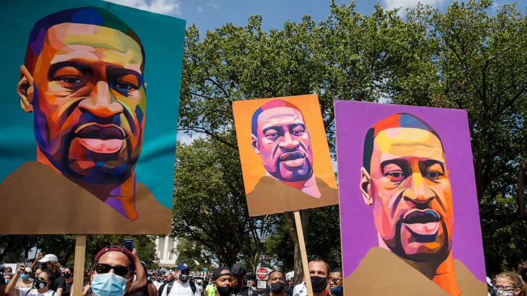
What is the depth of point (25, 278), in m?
6.031
